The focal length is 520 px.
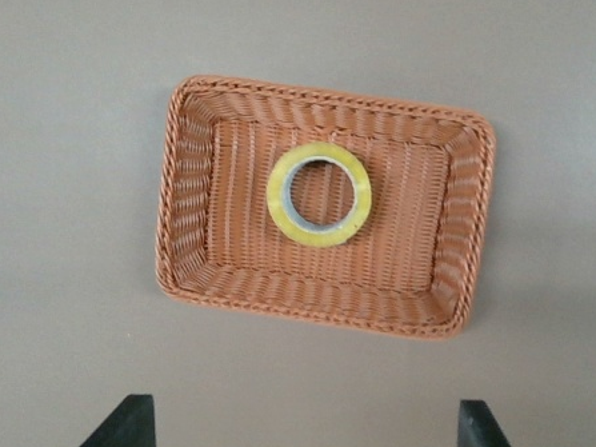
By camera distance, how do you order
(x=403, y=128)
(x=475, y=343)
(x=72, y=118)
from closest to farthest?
(x=403, y=128)
(x=475, y=343)
(x=72, y=118)

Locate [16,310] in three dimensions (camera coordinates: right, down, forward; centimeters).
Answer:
(-35.3, 10.9, 67.5)

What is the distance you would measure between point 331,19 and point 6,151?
424 millimetres

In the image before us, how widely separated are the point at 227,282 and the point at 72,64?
318 mm

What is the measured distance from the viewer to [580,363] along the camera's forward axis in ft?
1.928

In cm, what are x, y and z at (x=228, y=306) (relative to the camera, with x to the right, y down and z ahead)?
(-7.5, 9.1, 57.5)

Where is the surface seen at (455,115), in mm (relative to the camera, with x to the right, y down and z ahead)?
(163, -112, 524)

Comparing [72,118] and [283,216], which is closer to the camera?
[283,216]

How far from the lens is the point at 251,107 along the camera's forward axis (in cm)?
58.2

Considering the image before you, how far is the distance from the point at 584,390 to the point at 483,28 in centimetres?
44.3

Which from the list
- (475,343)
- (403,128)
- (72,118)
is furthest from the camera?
(72,118)

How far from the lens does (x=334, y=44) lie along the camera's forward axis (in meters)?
0.595

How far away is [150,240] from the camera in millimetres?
644

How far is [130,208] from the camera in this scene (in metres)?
0.644

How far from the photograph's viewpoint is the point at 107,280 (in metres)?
0.656

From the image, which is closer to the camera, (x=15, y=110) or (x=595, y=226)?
(x=595, y=226)

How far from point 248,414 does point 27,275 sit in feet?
1.069

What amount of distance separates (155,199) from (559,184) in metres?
0.477

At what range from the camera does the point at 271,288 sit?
59.8 centimetres

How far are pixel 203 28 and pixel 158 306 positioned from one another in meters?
0.336

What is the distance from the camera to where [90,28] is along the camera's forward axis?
2.067ft

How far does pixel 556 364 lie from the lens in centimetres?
59.2

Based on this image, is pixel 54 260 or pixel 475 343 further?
pixel 54 260
